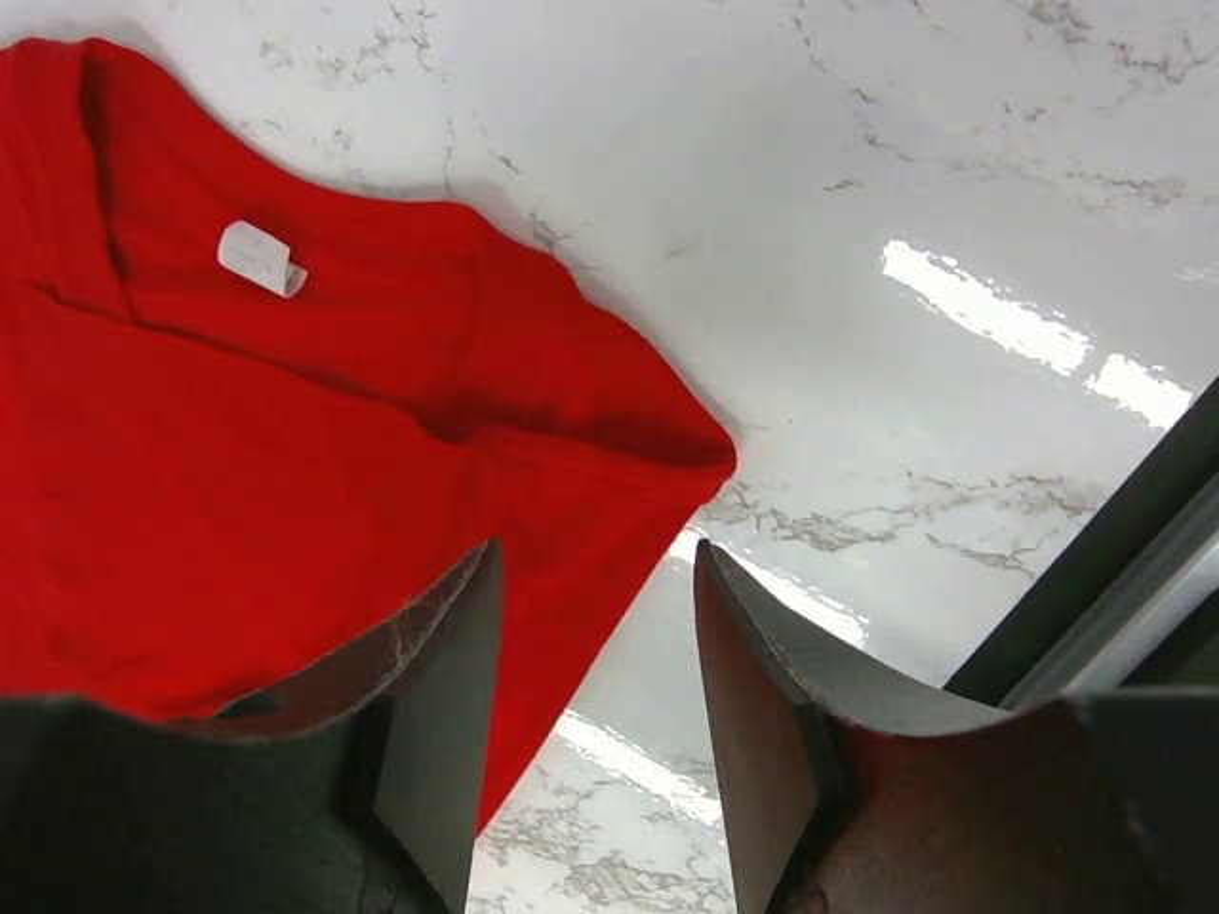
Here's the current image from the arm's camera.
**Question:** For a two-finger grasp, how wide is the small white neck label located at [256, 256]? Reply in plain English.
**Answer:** I'd estimate 1.6 centimetres.

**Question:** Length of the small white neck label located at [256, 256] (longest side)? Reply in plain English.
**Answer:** around 2.8 centimetres

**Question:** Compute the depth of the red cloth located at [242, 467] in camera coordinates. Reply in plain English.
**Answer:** Roughly 25.6 centimetres.

